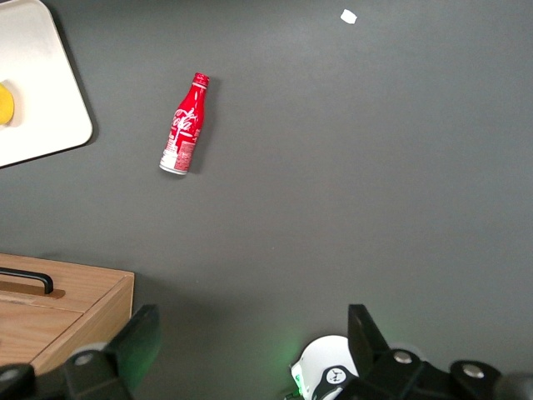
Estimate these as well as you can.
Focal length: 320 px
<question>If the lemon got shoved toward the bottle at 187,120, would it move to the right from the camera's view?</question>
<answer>Yes</answer>
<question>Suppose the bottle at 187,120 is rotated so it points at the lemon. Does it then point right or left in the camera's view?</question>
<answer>Left</answer>
